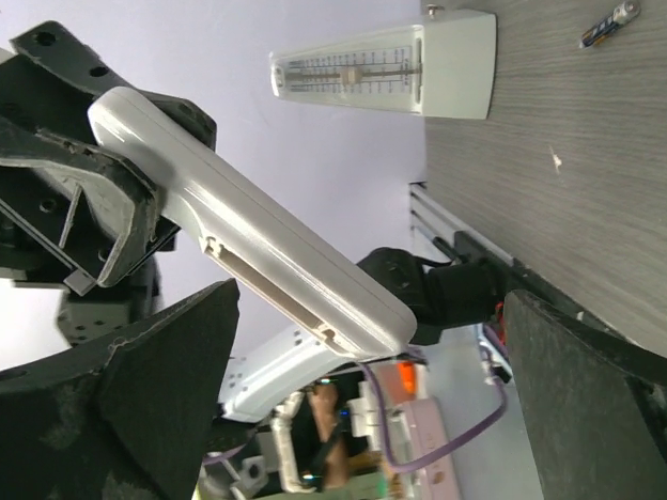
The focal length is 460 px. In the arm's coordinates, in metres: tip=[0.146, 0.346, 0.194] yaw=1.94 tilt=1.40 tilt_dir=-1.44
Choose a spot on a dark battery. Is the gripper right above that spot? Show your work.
Dark battery: pixel (625, 13)
Spot straight below the gripper: (368, 297)
Offset right in the image ≈ -0.138 m (measured in the arm's xy plane; from this camera angle, the point appears right of the landing spot)
Offset up in the image ≈ 0.056 m
Image right, in the arm's axes = (cos(yaw), sin(yaw)) = (cos(1.94), sin(1.94)) = (-0.361, 0.933)
Image up, in the arm's axes = (-sin(yaw), cos(yaw)) = (-0.933, -0.361)
Move = offset right · image right + offset up · image up = -0.138 · (-0.361, 0.933) + 0.056 · (-0.933, -0.361) = (-0.002, -0.149) m
Target = tip + move = (0.146, 0.346) + (-0.002, -0.149) = (0.144, 0.197) m
Distance to move = √((-0.002)² + (-0.149)²) = 0.149 m
Lined up (within 0.02 m)? 0.149 ≥ 0.02, so no
